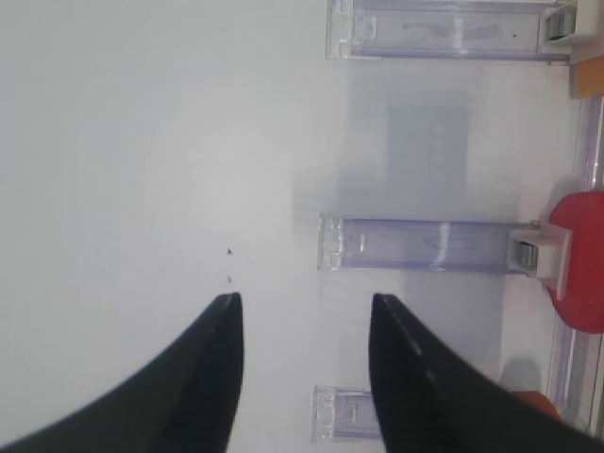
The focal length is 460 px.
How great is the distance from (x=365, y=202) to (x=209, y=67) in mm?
137

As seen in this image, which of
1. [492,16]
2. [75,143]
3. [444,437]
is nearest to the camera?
[444,437]

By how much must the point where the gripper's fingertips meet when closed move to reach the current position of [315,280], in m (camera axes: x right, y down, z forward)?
(0.008, 0.024, 0.202)

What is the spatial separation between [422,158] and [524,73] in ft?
0.268

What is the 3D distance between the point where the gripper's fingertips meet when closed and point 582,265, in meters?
0.202

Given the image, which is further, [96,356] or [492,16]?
[96,356]

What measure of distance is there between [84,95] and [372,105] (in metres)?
0.193

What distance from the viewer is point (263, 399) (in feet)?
1.107

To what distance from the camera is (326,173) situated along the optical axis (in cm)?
31.3

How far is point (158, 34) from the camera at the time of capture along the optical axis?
30.6 centimetres

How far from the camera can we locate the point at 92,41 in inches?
12.13

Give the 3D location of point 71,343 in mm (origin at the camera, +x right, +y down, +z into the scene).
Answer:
(-168, 99, 338)

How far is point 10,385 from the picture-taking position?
13.59 inches

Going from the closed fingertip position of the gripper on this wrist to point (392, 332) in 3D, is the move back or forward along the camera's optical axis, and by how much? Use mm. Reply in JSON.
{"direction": "back", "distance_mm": 26}

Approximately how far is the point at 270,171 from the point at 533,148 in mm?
173

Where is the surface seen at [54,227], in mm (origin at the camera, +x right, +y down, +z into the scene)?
(-174, 15, 327)

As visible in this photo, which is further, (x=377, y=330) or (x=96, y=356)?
(x=96, y=356)

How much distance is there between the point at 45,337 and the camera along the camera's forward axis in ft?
1.111

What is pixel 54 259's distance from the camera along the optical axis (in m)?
0.330

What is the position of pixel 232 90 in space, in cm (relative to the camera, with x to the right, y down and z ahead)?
(-4.7, -7.7, 30.8)

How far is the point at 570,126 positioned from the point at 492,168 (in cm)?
5.4

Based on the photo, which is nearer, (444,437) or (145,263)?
(444,437)

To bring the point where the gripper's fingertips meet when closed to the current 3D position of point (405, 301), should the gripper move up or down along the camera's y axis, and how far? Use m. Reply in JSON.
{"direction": "down", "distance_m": 0.038}

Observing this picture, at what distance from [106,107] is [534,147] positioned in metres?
0.285

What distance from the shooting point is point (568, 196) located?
0.277 meters

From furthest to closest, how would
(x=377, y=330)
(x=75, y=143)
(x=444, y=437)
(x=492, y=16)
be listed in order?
(x=75, y=143), (x=492, y=16), (x=377, y=330), (x=444, y=437)

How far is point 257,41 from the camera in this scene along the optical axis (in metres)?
0.304
